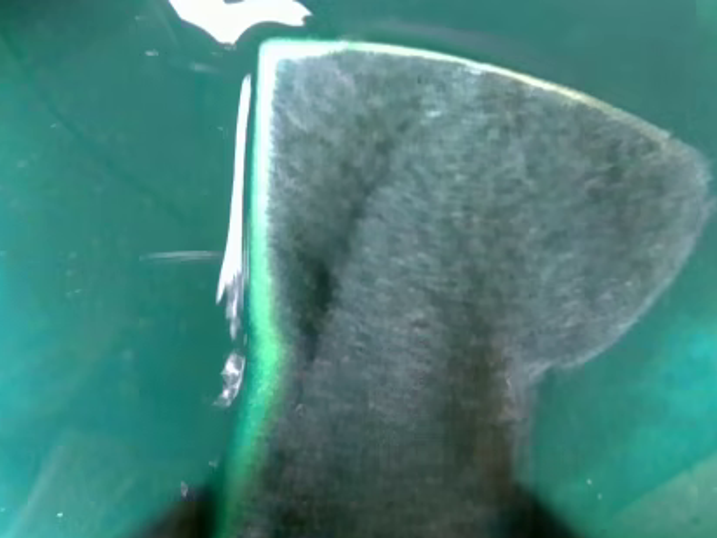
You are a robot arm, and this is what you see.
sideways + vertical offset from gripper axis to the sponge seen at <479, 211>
right: 0.018 m and up: 0.049 m
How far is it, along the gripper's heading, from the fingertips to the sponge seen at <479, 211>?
about 0.012 m
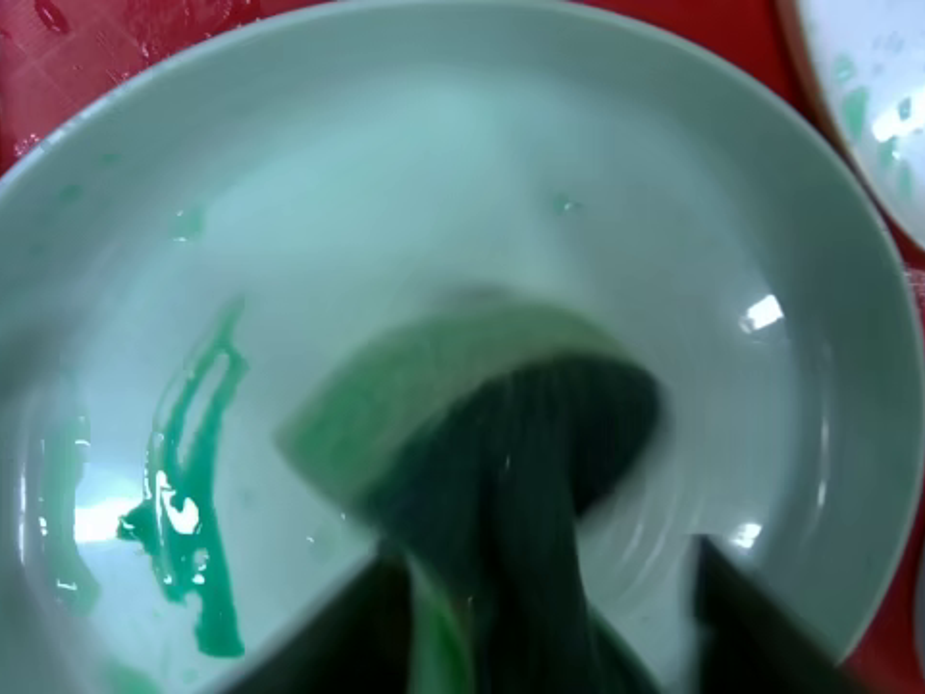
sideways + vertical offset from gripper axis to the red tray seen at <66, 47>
left: 0.072 m and up: 0.072 m
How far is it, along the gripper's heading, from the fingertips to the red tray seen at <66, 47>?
about 0.032 m
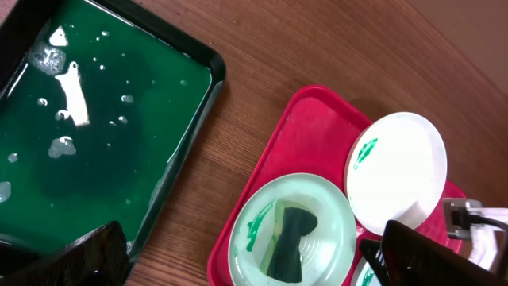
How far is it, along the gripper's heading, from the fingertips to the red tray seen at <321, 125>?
about 0.266 m
